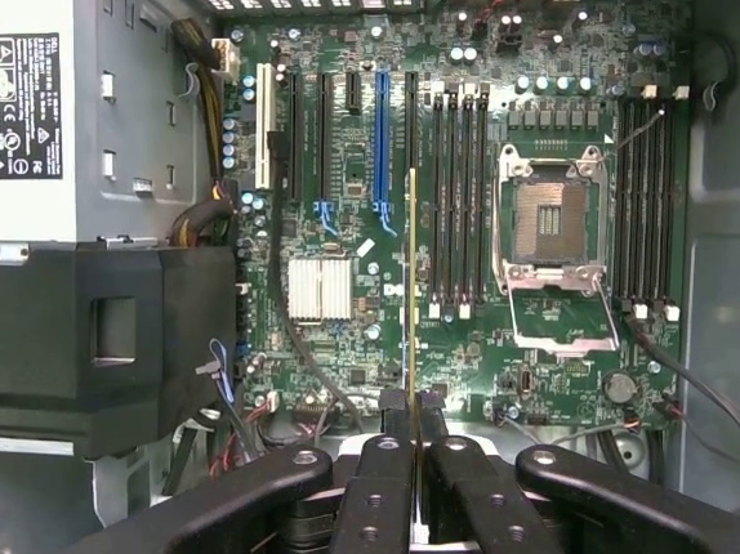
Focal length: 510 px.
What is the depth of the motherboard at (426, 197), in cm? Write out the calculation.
Actual size ≈ 30.5 cm
Edge pixels: (241, 194), (684, 203)
Size in pixels = √((684 - 241)² + (203 - 194)²) = 443 px
Depth = focal length × actual size / size in pixels = 510 × 30.5 / 443 = 35.1 cm
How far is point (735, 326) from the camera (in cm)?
28.8
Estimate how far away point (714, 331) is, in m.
0.31
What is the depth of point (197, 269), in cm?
29.2
